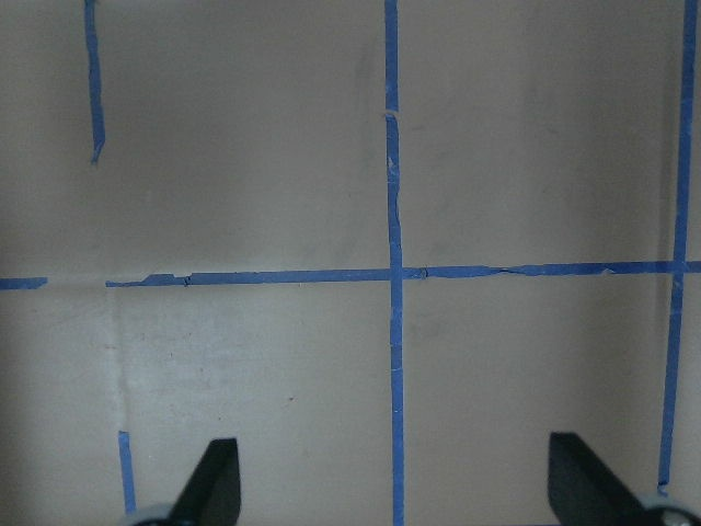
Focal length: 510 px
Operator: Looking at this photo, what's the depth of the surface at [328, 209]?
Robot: 42.9 cm
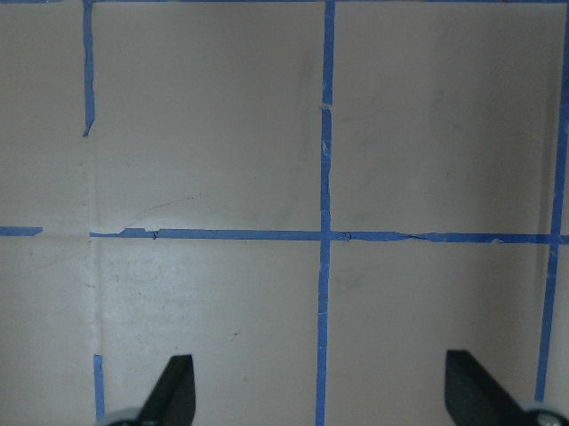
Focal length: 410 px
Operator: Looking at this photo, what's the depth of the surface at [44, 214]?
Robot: 44.1 cm
